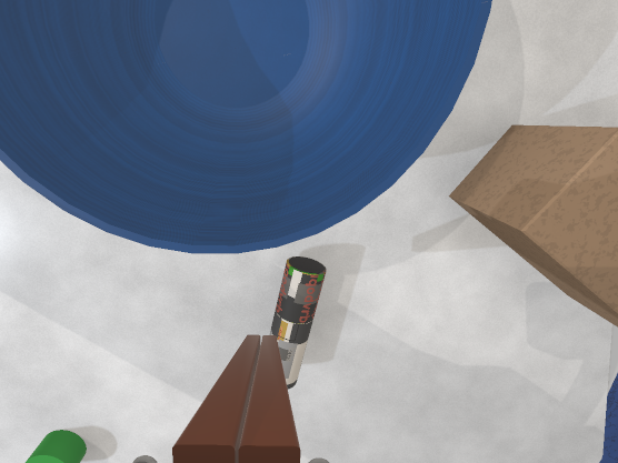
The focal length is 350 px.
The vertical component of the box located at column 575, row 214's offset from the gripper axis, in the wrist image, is 52 millimeters up.
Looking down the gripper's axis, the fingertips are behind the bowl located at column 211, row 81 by 51 millimeters.
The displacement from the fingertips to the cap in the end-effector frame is 126 millimeters left, 101 millimeters down and 42 millimeters forward.
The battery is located 40 millimeters from the end effector's fingertips.
